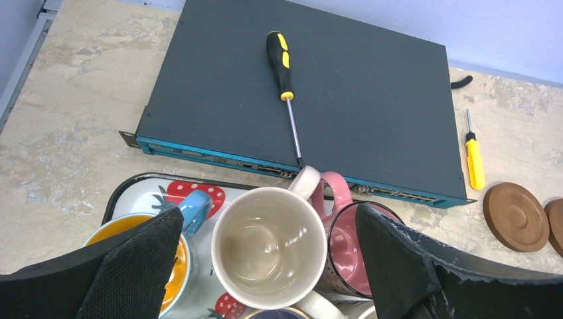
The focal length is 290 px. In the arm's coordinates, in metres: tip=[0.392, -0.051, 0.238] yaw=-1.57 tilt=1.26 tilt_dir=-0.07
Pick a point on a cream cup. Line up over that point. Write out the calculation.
Cream cup: pixel (262, 246)
Where the gripper would land: (241, 254)
Offset right in the image ~ 0.025 m
Offset up in the image ~ 0.009 m
Image right, in the arm's axes = (cos(yaw), sin(yaw)) = (cos(-1.57), sin(-1.57)) = (0.001, -1.000)
Image up, in the arm's axes = (-sin(yaw), cos(yaw)) = (1.000, 0.001)
Move = offset right * image right + offset up * image up = 0.025 * (0.001, -1.000) + 0.009 * (1.000, 0.001) = (0.009, -0.025) m
New position = tip + move = (0.392, -0.051) + (0.009, -0.025) = (0.401, -0.076) m
Length of the move = sqrt(0.009**2 + (-0.025)**2) = 0.027 m
Already lined up (within 0.02 m)? 0.027 >= 0.02, so no
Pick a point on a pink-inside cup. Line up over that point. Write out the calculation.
Pink-inside cup: pixel (341, 252)
Where the gripper would land: (241, 254)
Offset right in the image ~ 0.088 m
Offset up in the image ~ -0.006 m
Image right, in the arm's axes = (cos(yaw), sin(yaw)) = (cos(-1.57), sin(-1.57)) = (0.001, -1.000)
Image up, in the arm's axes = (-sin(yaw), cos(yaw)) = (1.000, 0.001)
Move = offset right * image right + offset up * image up = 0.088 * (0.001, -1.000) + (-0.006) * (1.000, 0.001) = (-0.006, -0.088) m
New position = tip + move = (0.392, -0.051) + (-0.006, -0.088) = (0.386, -0.139) m
Length of the move = sqrt((-0.006)**2 + (-0.088)**2) = 0.088 m
Already lined up (within 0.02 m)? 0.088 >= 0.02, so no
